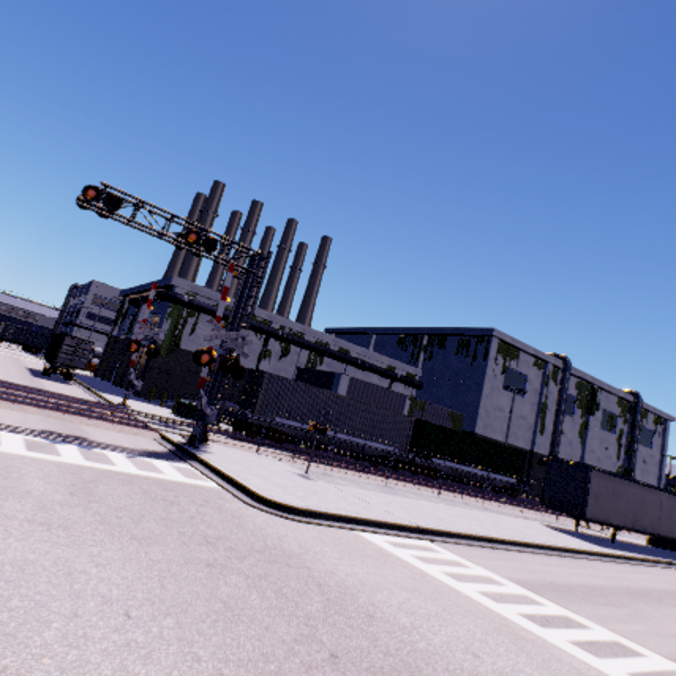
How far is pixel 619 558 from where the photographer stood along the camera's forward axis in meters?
24.6

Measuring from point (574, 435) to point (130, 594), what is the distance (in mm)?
64429

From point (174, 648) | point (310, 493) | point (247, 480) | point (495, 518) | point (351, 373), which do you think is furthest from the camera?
point (351, 373)

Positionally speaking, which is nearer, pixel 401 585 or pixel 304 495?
pixel 401 585

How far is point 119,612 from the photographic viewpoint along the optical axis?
6034 mm

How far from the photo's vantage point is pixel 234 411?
102 ft

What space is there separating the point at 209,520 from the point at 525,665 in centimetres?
639

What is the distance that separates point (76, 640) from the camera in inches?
206

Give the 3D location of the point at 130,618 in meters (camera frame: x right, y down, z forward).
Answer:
(-2.33, 3.12, 5.96)

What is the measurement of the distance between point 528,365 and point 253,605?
5491cm

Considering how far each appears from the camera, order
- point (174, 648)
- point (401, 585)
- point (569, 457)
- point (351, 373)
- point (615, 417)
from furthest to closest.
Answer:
point (615, 417)
point (569, 457)
point (351, 373)
point (401, 585)
point (174, 648)

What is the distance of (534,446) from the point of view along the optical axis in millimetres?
57237

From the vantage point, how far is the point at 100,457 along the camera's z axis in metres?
14.6

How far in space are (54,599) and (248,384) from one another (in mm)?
26007

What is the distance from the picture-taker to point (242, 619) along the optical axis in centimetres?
676

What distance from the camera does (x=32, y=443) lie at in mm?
13871

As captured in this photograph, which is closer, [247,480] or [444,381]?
[247,480]

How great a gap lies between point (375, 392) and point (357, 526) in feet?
107

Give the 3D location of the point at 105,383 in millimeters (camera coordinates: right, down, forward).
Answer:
(-23494, 4443, 51374)

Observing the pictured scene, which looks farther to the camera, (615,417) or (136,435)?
(615,417)

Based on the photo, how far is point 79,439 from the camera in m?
16.4

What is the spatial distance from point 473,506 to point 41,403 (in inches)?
931

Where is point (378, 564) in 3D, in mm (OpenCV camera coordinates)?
(871, 4855, 11447)
